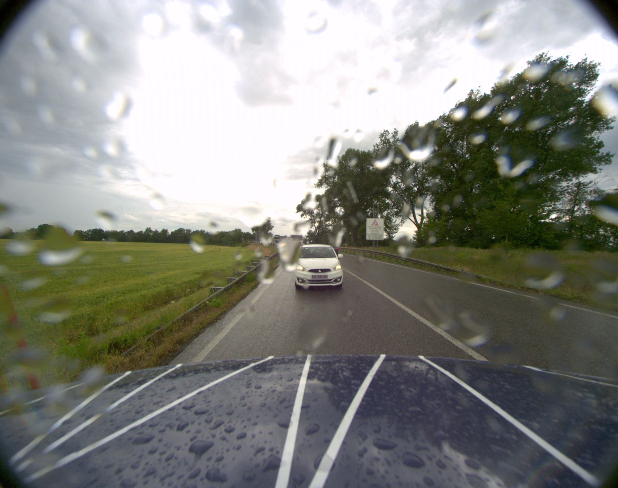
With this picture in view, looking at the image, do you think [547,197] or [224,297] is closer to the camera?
[224,297]

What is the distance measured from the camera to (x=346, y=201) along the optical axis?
57100mm

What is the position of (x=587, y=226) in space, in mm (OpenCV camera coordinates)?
(32134, -2358, 25191)

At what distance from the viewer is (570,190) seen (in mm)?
33057

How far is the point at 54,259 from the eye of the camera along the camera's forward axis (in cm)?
2721

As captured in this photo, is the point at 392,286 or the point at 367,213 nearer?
the point at 392,286

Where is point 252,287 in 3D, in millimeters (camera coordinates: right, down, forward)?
(-2117, 1506, 7965)

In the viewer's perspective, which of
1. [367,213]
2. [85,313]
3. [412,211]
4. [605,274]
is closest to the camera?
[85,313]

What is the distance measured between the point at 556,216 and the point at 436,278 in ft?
114

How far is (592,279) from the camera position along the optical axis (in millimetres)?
9170

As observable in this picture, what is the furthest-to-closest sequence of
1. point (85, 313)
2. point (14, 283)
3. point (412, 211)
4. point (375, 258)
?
point (412, 211) → point (375, 258) → point (14, 283) → point (85, 313)

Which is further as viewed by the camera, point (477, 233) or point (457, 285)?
point (477, 233)

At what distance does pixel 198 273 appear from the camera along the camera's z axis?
54.1 feet

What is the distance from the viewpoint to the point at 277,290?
7.63m

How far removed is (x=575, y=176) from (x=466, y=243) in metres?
15.5

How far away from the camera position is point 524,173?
33.0m

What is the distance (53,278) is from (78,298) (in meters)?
8.28

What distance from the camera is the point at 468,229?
133 ft

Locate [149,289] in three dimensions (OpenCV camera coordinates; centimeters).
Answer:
(-780, 207, 1054)

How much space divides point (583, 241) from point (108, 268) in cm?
5079

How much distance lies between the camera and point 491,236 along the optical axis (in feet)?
107

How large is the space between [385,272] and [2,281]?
2178cm

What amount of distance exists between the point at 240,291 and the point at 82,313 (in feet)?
15.9
